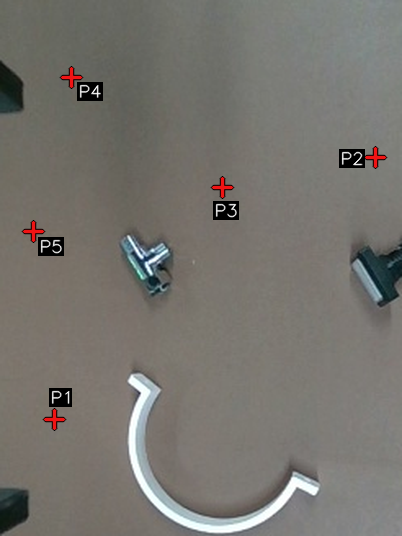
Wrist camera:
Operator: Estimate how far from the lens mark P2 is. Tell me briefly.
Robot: Estimated at 56.6 cm.
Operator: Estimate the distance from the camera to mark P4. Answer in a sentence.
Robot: Its depth is about 63.0 cm.
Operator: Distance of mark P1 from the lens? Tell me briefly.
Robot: 59.4 cm.
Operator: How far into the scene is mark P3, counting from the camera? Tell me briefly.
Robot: Roughly 58.9 cm from the viewpoint.
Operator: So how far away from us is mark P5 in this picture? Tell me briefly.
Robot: Approximately 62.0 cm.
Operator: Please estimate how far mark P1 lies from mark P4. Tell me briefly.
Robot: Just about 32.1 cm.
